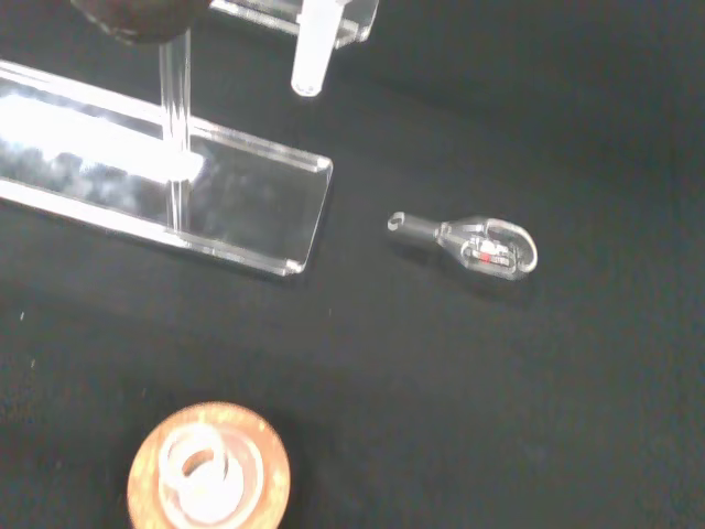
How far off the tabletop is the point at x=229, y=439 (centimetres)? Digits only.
3.7
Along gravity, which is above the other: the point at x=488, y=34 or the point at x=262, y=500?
point at x=262, y=500
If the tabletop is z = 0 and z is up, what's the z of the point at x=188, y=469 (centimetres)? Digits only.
7.2
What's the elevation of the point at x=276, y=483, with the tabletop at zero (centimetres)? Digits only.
3.0
